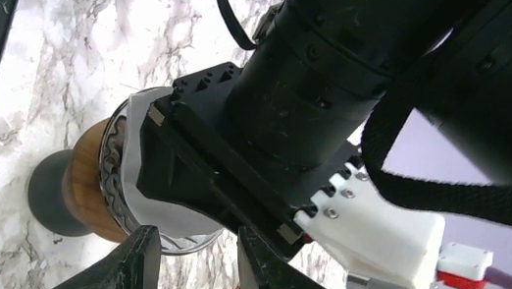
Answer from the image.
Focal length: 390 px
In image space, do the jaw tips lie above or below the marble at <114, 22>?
below

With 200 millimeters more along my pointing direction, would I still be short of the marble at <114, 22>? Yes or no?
yes

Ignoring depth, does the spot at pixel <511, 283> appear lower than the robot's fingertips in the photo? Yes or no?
yes

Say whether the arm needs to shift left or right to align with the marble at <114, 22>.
left

